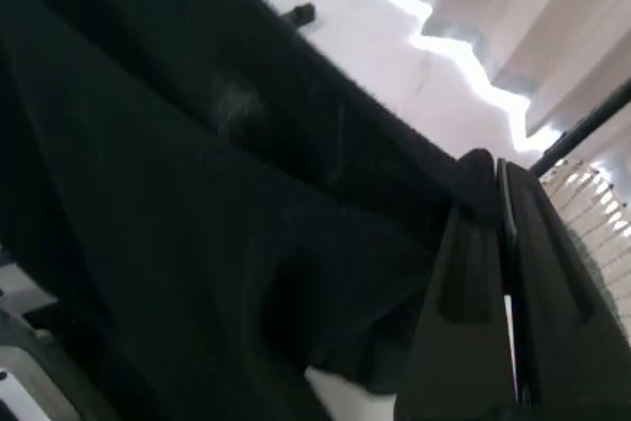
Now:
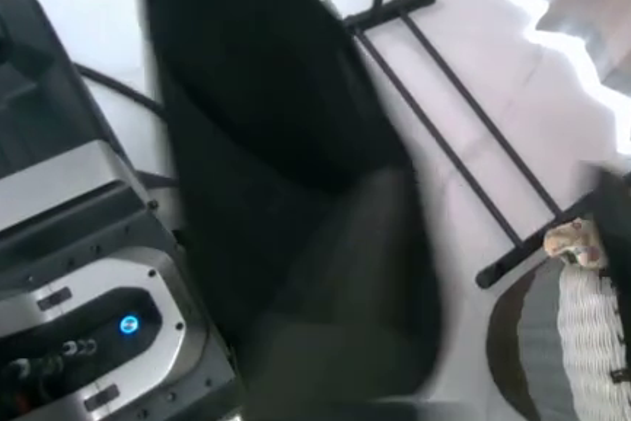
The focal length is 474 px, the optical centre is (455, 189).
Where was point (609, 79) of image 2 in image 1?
[499, 80]
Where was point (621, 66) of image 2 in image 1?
[508, 66]
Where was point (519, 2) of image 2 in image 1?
[408, 7]
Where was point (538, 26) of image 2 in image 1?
[423, 32]
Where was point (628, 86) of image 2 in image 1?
[517, 85]
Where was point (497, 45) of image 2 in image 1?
[386, 57]
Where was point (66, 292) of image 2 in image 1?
out of view
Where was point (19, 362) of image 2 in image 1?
out of view
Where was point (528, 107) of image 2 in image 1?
[423, 115]
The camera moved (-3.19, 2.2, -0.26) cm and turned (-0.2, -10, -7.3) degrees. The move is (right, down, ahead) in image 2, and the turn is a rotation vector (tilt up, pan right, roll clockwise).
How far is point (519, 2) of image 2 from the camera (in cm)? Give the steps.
Same point in image 1: (408, 7)
Lens distortion: small
Without the rotation = (408, 7) rotated by (0.2, 10, 7.3) degrees = (514, 5)
Disparity in x = 514 - 519 = -5 px, too small to triangulate
Depth ~ 140.9 cm
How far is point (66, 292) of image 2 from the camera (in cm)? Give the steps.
Same point in image 1: out of view, so can't triangulate
Depth ~ 43.8 cm
